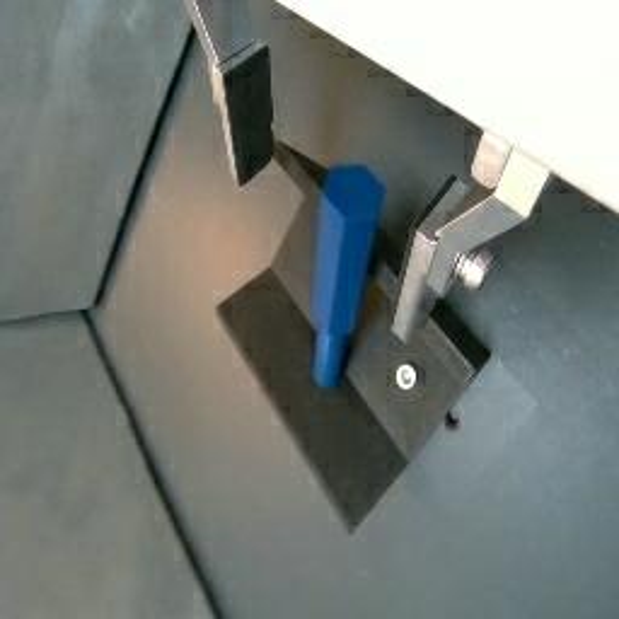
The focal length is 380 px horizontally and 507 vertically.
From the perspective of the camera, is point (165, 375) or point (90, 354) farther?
point (90, 354)

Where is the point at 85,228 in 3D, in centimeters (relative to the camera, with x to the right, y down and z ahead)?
(-19.0, -5.3, 32.8)

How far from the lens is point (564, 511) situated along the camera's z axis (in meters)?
0.164

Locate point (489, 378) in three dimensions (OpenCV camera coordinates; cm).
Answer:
(8.9, 2.5, 17.9)

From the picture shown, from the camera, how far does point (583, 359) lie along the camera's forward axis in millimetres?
159

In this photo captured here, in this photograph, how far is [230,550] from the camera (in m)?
0.272

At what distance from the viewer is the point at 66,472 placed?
0.310 m

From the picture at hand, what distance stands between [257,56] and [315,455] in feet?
0.453

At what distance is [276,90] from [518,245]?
0.529ft

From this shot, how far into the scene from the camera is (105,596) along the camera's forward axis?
275 mm

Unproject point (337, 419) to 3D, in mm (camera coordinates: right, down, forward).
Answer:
(18, 44, 200)

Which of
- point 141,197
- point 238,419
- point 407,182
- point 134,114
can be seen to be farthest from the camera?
point 141,197

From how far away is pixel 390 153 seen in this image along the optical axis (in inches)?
8.06

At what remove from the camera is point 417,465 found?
199mm

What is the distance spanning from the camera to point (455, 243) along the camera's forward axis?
3.99 inches

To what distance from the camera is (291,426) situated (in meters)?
0.196

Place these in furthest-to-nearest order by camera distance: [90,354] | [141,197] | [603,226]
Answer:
[90,354] > [141,197] > [603,226]

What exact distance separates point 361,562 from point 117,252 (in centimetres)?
28.4

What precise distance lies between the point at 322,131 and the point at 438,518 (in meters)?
0.175

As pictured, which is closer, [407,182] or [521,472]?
[521,472]

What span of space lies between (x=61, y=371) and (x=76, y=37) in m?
0.213

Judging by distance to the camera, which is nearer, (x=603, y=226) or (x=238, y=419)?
(x=603, y=226)

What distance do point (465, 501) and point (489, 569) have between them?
0.025m
